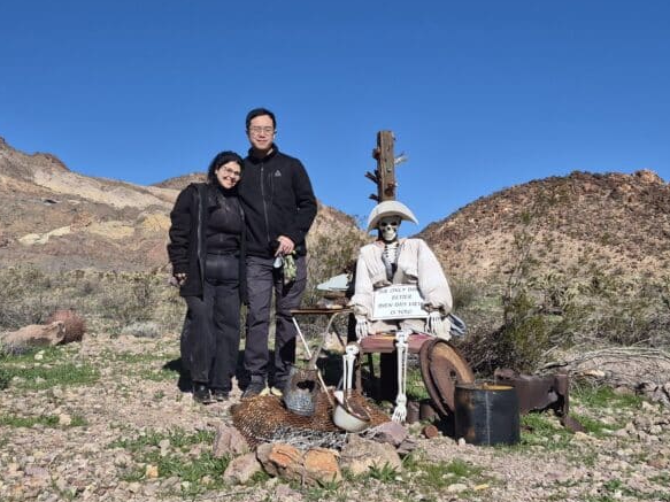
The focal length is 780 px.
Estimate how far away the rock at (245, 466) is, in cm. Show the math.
Opposite edges: (224, 470), (262, 470)
True size ≈ 14.3 cm
Size in pixels = 262 − 224 = 38 px
Depth = focal length × true size / size in pixels = 780 × 14.3 / 38 = 293.5 cm
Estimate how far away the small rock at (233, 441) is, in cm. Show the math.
Opposite edges: (212, 449), (250, 449)
True size ≈ 16.4 cm
Size in pixels = 250 − 212 = 38 px
Depth = focal length × true size / size in pixels = 780 × 16.4 / 38 = 336.6 cm
